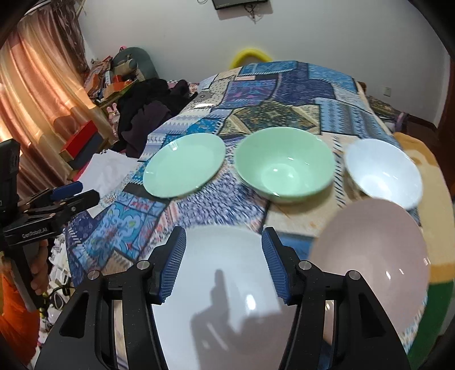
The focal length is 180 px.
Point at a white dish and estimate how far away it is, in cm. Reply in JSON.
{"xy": [223, 318], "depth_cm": 15.2}
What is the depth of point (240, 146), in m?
0.26
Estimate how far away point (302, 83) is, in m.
0.47
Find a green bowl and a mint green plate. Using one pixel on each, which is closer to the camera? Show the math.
Green bowl: pixel (286, 165), depth ≈ 27.6 cm
Mint green plate: pixel (182, 166), depth ≈ 36.2 cm
Compare the depths: 27.6 < 36.2
Answer: green bowl
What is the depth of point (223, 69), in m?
1.27
